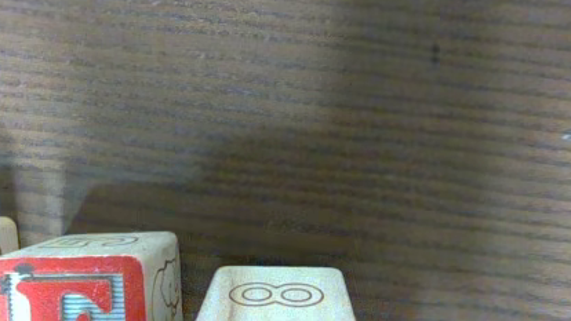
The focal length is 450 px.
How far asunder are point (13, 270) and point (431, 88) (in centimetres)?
9.9

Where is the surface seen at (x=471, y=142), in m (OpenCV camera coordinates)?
(0.045, -0.004, 0.111)

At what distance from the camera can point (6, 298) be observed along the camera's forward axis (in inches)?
3.12

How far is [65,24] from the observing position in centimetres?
11.0

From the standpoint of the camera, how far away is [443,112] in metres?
0.111

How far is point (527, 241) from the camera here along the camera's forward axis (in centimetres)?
11.1

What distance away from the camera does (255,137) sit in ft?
0.362

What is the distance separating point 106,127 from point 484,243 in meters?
0.097

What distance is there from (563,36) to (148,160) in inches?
4.11

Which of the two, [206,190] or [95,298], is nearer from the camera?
[95,298]

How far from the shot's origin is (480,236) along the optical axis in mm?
110

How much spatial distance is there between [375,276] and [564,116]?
60 millimetres

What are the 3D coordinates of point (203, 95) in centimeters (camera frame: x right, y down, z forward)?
(-2.0, -1.6, 11.0)

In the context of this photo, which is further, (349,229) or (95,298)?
(349,229)

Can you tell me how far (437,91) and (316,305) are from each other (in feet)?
0.199

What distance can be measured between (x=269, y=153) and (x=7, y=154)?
6.6 centimetres

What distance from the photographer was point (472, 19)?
11.1 centimetres

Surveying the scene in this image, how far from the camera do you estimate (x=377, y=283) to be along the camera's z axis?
0.110 metres

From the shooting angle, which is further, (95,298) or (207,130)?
(207,130)

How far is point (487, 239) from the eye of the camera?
0.111 m

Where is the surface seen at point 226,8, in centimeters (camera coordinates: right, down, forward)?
(-1.4, -3.6, 11.1)
